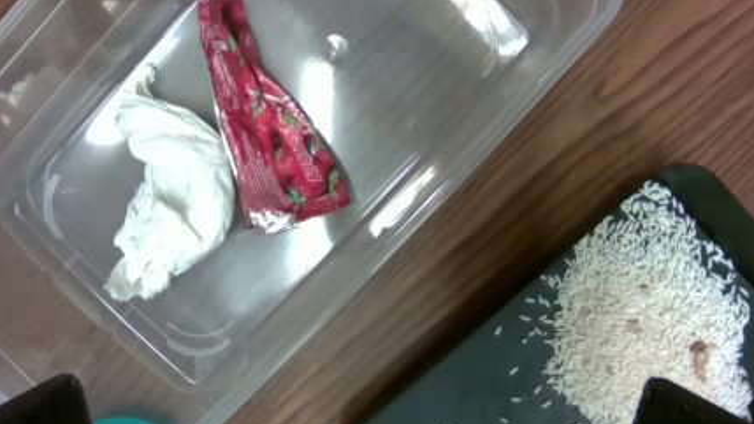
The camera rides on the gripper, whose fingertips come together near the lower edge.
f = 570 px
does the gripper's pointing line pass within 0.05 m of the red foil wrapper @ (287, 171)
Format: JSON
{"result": false}
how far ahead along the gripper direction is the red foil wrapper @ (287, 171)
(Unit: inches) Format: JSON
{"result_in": 8.7}
